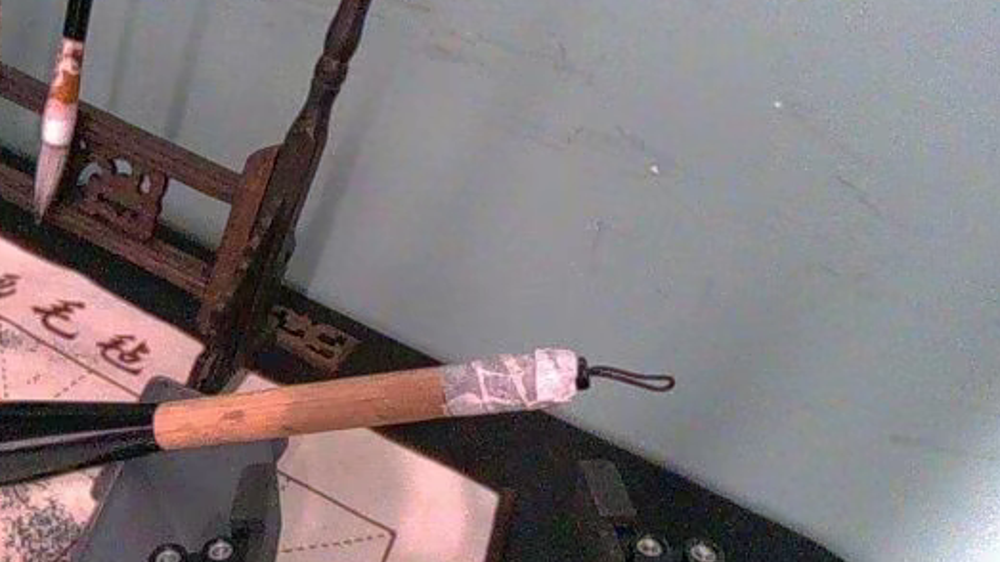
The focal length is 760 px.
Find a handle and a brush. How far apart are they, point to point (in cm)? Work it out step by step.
Handle: at (542, 379), depth ≈ 18.2 cm
Brush: at (65, 79), depth ≈ 29.8 cm
Difference in the image plane ≈ 19.4 cm
Depth difference = 29.8 − 18.2 = 11.6 cm
Total distance = √(difference in the image plane² + depth difference²) = √(19.4² + 11.6²) = 22.6 cm
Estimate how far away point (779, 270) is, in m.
0.386
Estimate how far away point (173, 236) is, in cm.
45.8
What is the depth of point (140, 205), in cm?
32.7
